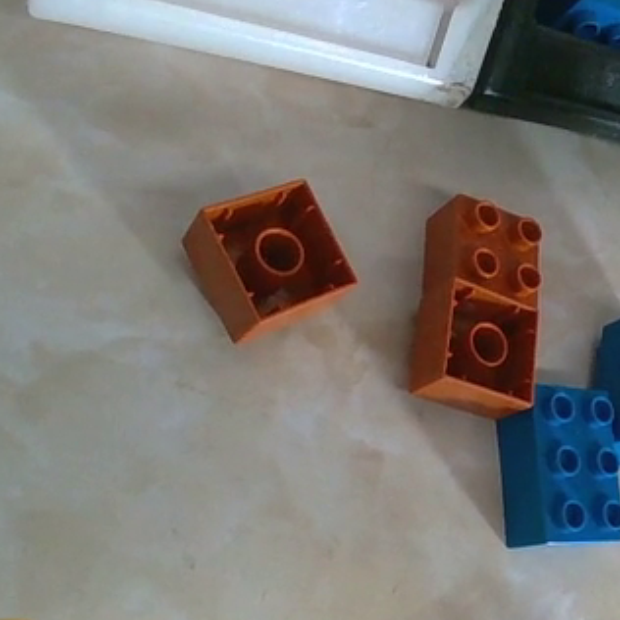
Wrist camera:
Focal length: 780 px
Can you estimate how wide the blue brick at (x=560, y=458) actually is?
1.4 inches

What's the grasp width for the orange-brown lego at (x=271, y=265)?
1.4 inches

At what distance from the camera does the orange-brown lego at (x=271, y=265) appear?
8.0 inches

